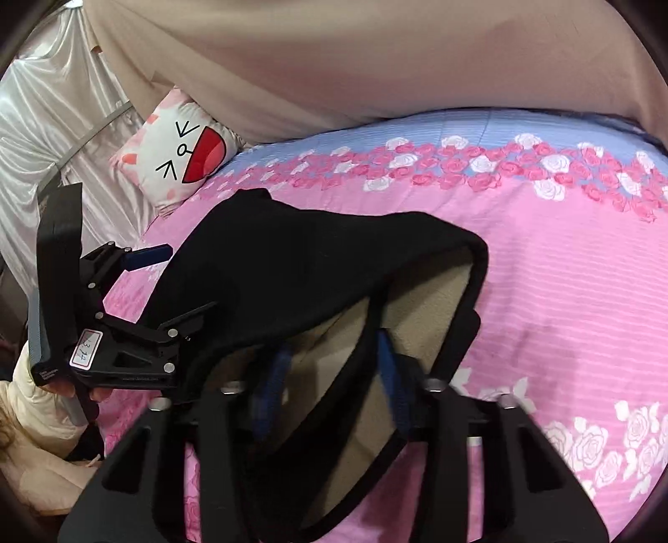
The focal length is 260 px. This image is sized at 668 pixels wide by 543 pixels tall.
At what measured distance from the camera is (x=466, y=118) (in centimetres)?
29.3

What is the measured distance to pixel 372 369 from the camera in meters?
0.114

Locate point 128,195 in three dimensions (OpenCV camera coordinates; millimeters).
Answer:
(-758, -285, 695)

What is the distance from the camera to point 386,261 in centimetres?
11.2

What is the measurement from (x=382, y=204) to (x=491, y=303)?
0.501 feet

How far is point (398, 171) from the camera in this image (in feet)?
0.935

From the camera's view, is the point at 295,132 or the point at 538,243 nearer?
the point at 538,243

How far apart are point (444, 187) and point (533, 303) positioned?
0.491 ft

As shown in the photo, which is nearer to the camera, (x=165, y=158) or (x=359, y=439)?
(x=359, y=439)

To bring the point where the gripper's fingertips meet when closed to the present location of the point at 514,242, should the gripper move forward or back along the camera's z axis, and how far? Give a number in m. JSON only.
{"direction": "forward", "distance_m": 0.022}

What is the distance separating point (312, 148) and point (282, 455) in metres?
0.506

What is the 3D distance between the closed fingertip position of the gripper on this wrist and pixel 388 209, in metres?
0.157

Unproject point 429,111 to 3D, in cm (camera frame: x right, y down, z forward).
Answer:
(16.3, -26.9, 34.4)

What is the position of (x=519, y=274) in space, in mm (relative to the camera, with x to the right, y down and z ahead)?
(124, 1, 135)

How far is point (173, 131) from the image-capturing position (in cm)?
59.1

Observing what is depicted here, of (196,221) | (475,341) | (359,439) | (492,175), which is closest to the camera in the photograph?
(359,439)

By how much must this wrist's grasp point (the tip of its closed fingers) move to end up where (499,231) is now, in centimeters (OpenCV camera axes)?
(12.8, -6.8, 3.5)

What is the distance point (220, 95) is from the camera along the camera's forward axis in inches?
19.60

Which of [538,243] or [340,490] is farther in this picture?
[538,243]

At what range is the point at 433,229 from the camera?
118 mm

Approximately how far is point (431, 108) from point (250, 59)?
0.338 m

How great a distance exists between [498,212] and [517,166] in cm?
8.7

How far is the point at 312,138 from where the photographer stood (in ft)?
1.712

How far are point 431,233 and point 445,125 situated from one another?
1.006ft

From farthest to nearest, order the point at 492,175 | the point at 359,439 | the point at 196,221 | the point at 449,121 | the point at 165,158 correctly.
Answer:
the point at 165,158
the point at 196,221
the point at 449,121
the point at 492,175
the point at 359,439

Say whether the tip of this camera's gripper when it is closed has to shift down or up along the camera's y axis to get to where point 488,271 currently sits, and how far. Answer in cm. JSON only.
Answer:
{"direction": "up", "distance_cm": 3.7}

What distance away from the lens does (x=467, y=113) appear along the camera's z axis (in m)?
0.294
